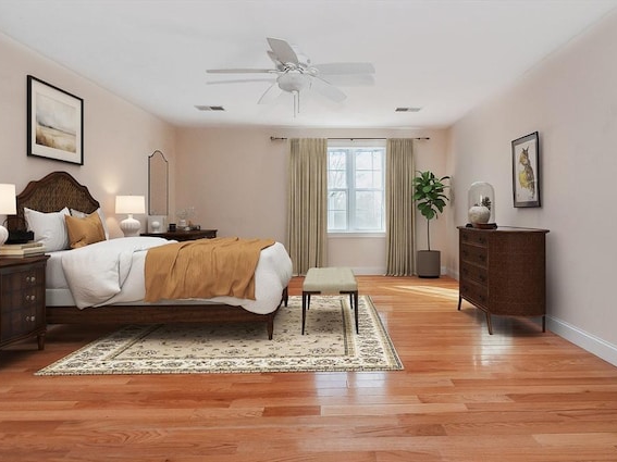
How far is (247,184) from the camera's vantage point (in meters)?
7.50

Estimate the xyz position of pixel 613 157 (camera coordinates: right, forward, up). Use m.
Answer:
(2.17, 3.11, 0.53)

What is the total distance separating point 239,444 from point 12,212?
2.36 metres

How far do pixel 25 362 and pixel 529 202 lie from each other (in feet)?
14.9

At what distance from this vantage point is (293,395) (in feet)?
8.32

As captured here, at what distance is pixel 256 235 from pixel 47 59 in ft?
13.5

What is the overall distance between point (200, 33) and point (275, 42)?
94cm

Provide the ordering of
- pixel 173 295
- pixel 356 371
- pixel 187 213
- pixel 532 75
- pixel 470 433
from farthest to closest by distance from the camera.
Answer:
pixel 187 213 → pixel 532 75 → pixel 173 295 → pixel 356 371 → pixel 470 433

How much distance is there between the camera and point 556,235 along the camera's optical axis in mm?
3874

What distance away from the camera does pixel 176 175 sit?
24.6 feet

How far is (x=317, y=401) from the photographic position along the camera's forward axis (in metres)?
2.44

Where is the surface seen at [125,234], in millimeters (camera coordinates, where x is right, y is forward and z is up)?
(-2226, 5292, -40)

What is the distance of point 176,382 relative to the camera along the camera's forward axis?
9.10 ft

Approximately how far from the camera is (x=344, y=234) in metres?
7.60

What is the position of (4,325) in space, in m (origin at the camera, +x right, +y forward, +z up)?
(-2.06, 2.95, -0.64)

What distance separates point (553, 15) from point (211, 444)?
11.9 feet

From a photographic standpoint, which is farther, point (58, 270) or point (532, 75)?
point (532, 75)

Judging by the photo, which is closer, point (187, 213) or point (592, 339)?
point (592, 339)

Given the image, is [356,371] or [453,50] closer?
[356,371]

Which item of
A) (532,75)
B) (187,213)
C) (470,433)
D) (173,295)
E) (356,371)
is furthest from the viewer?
(187,213)

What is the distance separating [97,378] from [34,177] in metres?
2.15

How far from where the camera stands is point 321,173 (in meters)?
7.40

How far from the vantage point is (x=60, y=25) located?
341cm
